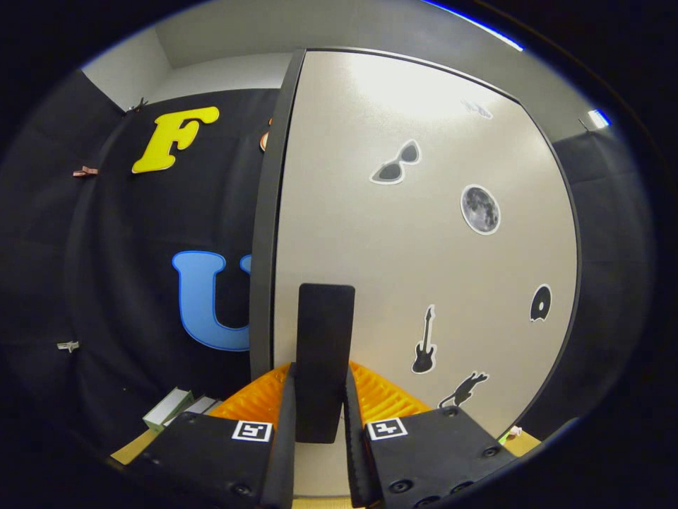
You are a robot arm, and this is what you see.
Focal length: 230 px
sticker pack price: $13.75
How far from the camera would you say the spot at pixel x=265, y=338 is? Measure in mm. 141 mm.
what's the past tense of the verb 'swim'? the past tense of 'swim' is 'swam'.
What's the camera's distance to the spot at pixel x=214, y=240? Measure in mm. 545 mm.
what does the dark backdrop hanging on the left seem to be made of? it looks like it's made of fabric.
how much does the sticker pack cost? the sticker pack costs $13.75.
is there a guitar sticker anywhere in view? yes, there is
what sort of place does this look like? it looks like an indoor space closed off with black curtains.
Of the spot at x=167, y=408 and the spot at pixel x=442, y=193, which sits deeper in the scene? The spot at x=167, y=408.
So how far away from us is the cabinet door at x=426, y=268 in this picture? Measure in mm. 159 mm.
